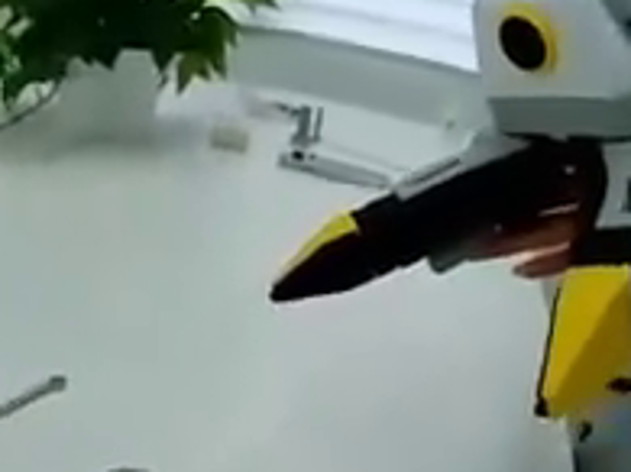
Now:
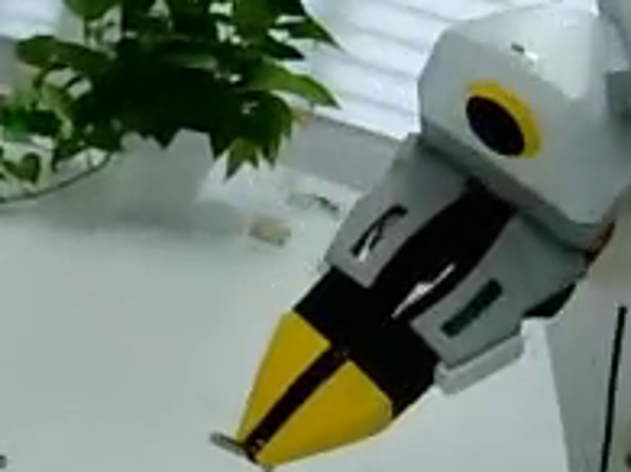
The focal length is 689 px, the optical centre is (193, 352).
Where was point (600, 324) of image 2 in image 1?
hidden
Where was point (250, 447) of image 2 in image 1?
moved
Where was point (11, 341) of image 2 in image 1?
out of view
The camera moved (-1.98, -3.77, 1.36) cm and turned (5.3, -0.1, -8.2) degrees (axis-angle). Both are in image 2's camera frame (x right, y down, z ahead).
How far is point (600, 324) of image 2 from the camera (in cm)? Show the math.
Match in image 1: hidden, so can't triangulate
Depth by eye ≈ 204.1 cm
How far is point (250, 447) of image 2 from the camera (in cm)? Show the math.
Match in image 1: it moved, so can't triangulate
Depth by eye ≈ 22.9 cm
